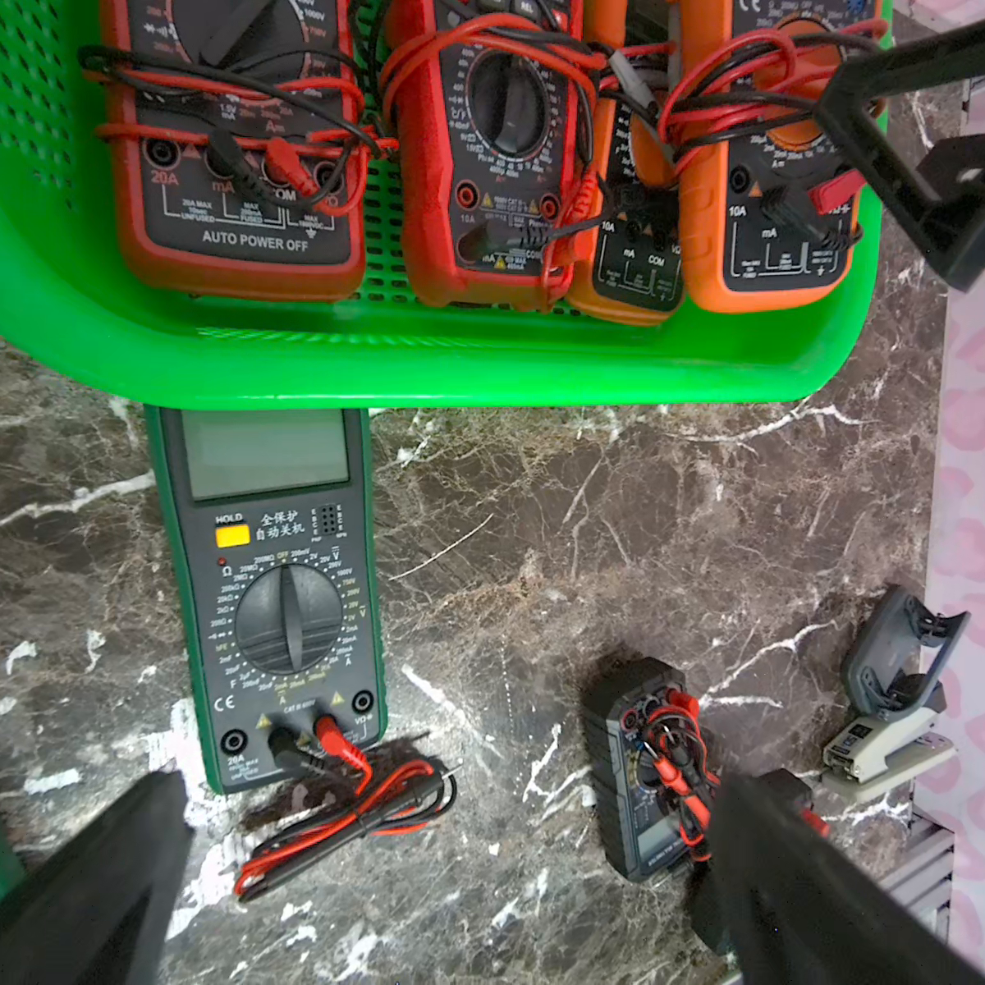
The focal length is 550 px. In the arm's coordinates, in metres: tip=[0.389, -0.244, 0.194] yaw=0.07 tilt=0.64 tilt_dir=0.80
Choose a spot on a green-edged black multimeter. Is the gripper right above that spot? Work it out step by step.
Green-edged black multimeter: pixel (261, 477)
Spot straight below the gripper: (270, 601)
Gap right in the picture: about -0.003 m
Gap up in the picture: about 0.049 m
Picture right, in the arm's axes = (cos(yaw), sin(yaw)) = (cos(0.07), sin(0.07)) = (0.998, 0.070)
Picture up, in the arm's axes = (-sin(yaw), cos(yaw)) = (-0.070, 0.998)
Move = gap right * picture right + gap up * picture up = -0.003 * (0.998, 0.070) + 0.049 * (-0.070, 0.998) = (-0.006, 0.049) m
Goal = tip + move = (0.389, -0.244) + (-0.006, 0.049) = (0.383, -0.195) m
Distance to move = sqrt((-0.006)^2 + 0.049^2) = 0.049 m
Lined up (within 0.02 m)? 0.049 >= 0.02, so no
